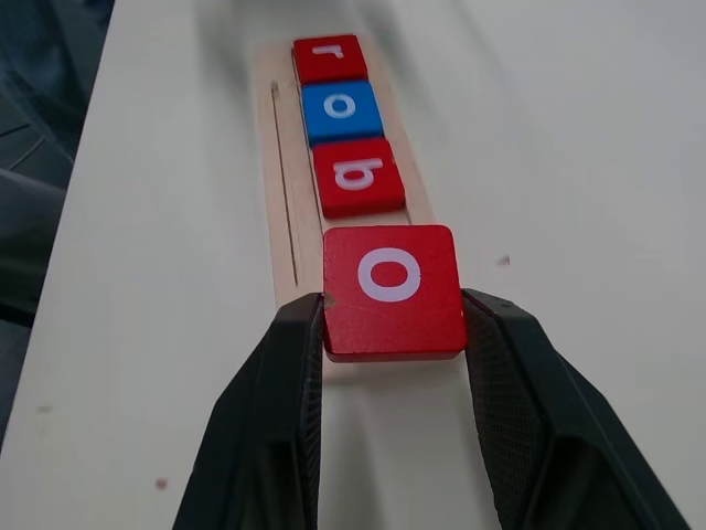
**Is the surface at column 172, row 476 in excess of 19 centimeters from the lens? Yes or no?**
No

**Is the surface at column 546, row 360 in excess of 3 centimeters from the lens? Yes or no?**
Yes

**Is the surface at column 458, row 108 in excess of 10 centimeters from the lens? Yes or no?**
Yes

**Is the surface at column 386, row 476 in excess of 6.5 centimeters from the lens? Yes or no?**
Yes

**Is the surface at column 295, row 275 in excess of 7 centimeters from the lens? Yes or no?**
Yes

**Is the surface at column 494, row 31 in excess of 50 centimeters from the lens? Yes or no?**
No

